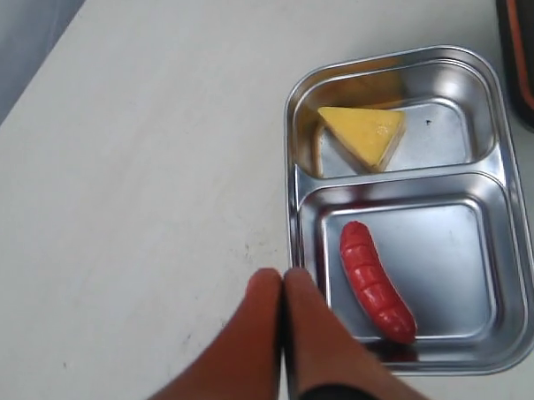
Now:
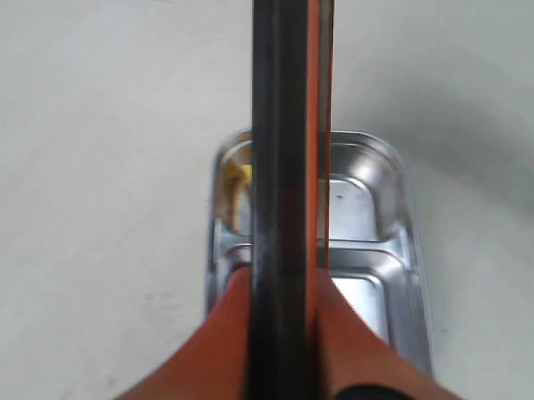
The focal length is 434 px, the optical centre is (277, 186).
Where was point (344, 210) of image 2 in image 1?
[434, 135]
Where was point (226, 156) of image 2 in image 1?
[299, 103]
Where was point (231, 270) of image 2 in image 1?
[318, 214]
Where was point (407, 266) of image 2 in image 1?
[503, 184]
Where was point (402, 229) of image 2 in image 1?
[497, 144]
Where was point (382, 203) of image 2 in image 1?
[476, 120]
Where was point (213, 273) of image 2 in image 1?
[296, 219]
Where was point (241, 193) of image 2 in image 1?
[322, 137]
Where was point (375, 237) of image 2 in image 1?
[469, 159]
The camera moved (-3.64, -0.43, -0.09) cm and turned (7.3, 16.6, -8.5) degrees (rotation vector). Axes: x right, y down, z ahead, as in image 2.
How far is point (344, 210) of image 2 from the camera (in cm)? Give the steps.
In image 1: (434, 135)
Lens distortion: small
Without the rotation = (434, 135) rotated by (-7.3, -16.6, 8.5) degrees = (303, 205)
Disparity in x = 303 - 344 = -41 px
Pixels from centre = 303 - 277 = 26 px
Depth = (focal length * move right - pixels from centre * move ahead) / disparity = (434 * (-3.64) - 26 * (-0.09)) / (-41) = (-1579.76 - (-2.34)) / (-41) = -1577.42 / (-41) = 38.5 cm
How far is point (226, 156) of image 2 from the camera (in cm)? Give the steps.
In image 1: (299, 103)
Lens distortion: small
Without the rotation = (299, 103) rotated by (-7.3, -16.6, 8.5) degrees = (180, 153)
Disparity in x = 180 - 226 = -46 px
Pixels from centre = 180 - 277 = -97 px
Depth = (focal length * move right - pixels from centre * move ahead) / disparity = (434 * (-3.64) - (-97) * (-0.09)) / (-46) = (-1579.76 - 8.73) / (-46) = -1588.49 / (-46) = 34.5 cm
